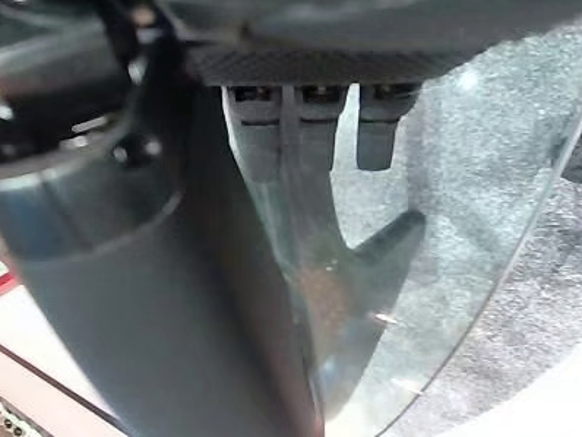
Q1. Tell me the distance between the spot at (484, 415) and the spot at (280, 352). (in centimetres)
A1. The distance from the spot at (484, 415) to the spot at (280, 352) is 89.1 centimetres.

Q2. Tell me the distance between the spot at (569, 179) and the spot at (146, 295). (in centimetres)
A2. The distance from the spot at (569, 179) to the spot at (146, 295) is 63.4 centimetres.

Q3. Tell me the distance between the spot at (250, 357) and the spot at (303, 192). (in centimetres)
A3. The distance from the spot at (250, 357) to the spot at (303, 192) is 20.4 centimetres.

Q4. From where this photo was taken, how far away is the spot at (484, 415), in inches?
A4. From where the picture was taken, the spot at (484, 415) is about 32.7 inches away.

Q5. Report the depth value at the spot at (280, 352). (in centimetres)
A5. The distance from the camera to the spot at (280, 352) is 8.8 centimetres.

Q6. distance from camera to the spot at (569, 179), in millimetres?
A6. The z-distance from the camera to the spot at (569, 179) is 569 millimetres.

